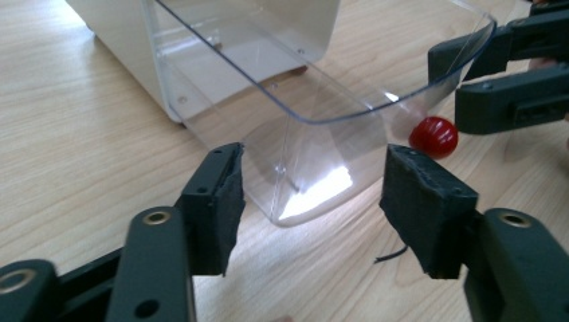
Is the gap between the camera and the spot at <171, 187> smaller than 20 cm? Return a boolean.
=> True
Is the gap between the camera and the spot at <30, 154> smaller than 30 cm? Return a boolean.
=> True
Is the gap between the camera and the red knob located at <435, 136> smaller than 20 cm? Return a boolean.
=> True
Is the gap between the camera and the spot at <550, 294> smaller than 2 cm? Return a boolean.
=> False
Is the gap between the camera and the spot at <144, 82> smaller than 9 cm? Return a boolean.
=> False
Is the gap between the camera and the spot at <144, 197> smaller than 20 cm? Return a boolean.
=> True
